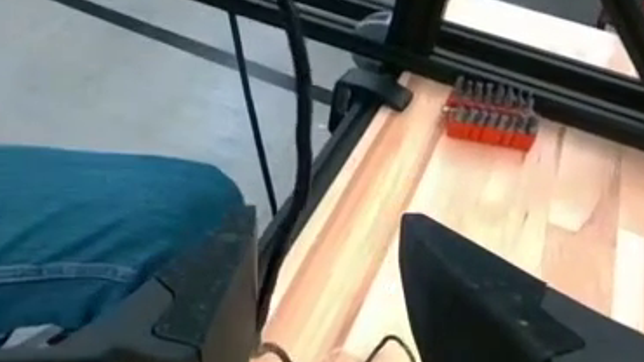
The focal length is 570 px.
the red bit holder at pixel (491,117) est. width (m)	0.07
